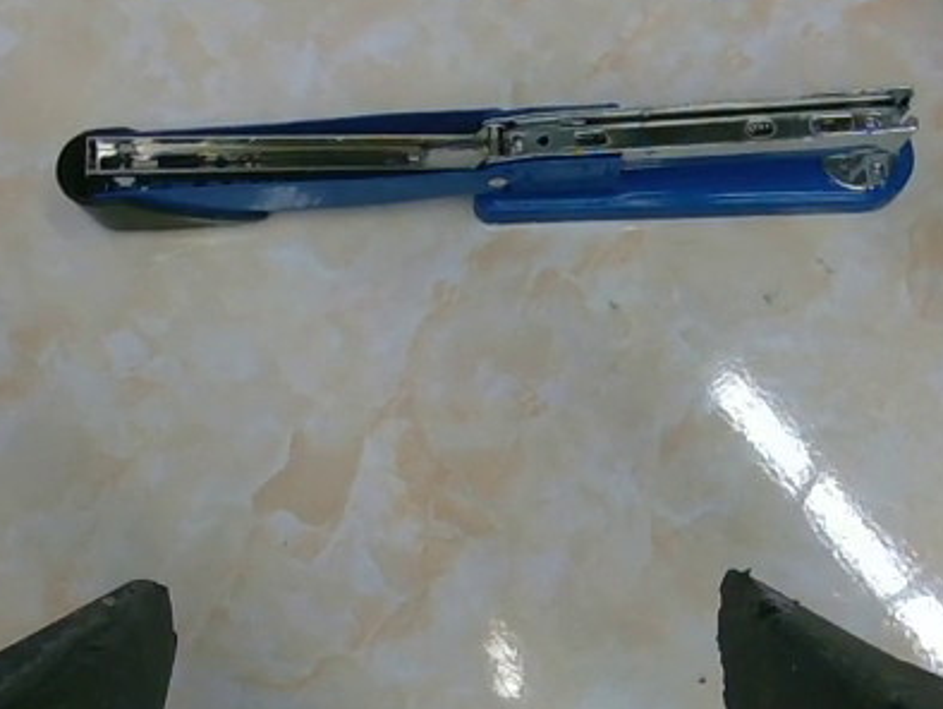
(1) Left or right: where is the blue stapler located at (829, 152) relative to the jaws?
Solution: With respect to the fingers, the blue stapler located at (829, 152) is located on the right.
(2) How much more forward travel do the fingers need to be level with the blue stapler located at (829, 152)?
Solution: The forward distance from the fingertips along the tool axis to the blue stapler located at (829, 152) is 8.0 in.
